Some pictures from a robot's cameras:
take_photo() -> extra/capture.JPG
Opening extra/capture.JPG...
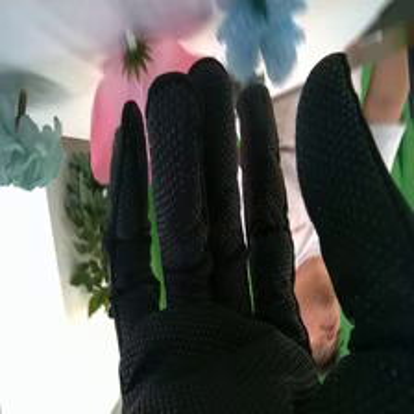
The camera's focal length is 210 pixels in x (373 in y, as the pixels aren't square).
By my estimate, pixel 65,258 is 7 ft from the camera.
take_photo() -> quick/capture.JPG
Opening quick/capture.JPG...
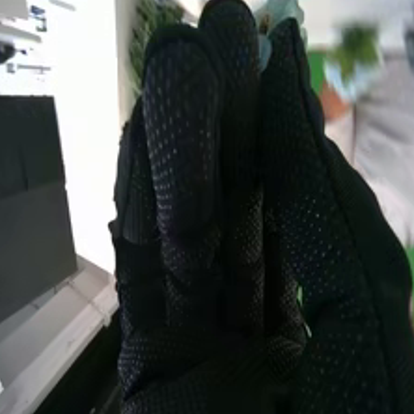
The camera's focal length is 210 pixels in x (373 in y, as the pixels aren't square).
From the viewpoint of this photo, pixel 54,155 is 2 ft away.
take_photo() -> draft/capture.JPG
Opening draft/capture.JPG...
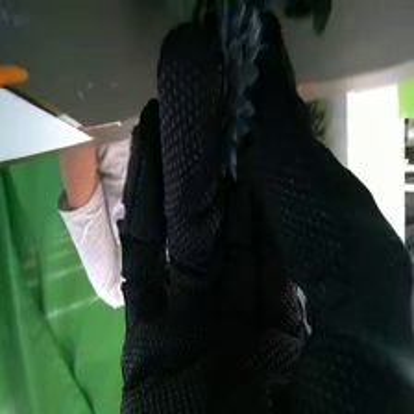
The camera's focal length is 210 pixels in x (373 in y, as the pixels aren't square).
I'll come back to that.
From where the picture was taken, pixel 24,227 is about 3 ft away.
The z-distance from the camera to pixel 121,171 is 2 ft.
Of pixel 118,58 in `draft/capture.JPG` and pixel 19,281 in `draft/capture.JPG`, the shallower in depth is pixel 118,58 in `draft/capture.JPG`.
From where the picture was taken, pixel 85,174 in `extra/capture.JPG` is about 8 ft away.
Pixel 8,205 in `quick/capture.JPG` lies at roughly 2 ft from the camera.
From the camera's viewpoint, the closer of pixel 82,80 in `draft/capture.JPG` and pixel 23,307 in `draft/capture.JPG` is pixel 82,80 in `draft/capture.JPG`.
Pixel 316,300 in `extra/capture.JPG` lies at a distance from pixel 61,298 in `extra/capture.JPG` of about 8 ft.
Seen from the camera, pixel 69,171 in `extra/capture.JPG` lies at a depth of 7 ft.
